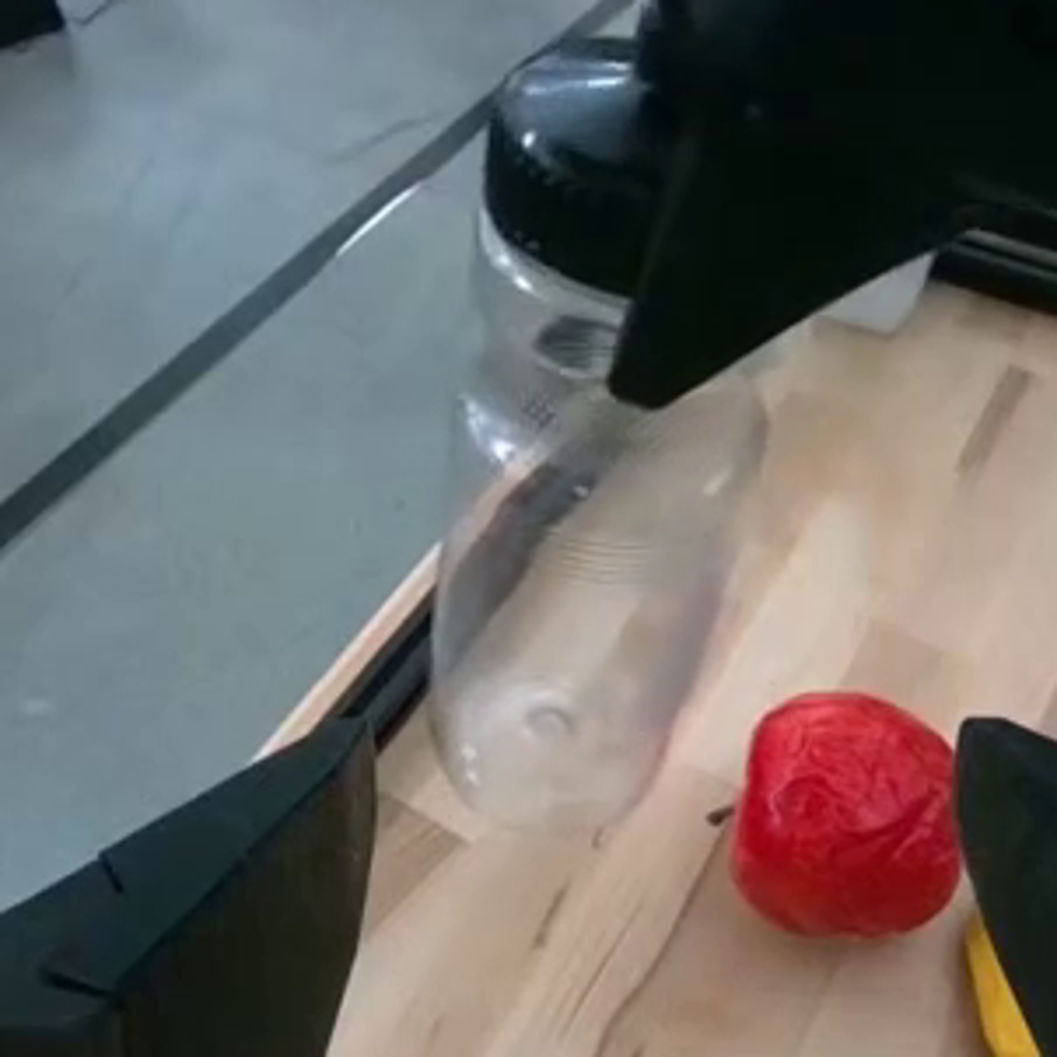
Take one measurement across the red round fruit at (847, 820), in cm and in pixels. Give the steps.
True span: about 7.3 cm
Endpoints: (847, 694), (847, 932)
Span in pixels = 932 - 694 = 238 px
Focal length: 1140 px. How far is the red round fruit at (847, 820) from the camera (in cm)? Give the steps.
Depth = focal length * true span / span in pixels = 1140 * 7.3 / 238 = 35.0 cm
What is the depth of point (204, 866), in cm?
7.3
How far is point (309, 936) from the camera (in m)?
0.086
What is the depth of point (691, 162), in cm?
17.1
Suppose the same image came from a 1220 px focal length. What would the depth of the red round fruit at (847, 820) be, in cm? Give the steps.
Depth = focal length * true span / span in pixels = 1220 * 7.3 / 238 = 37.4 cm
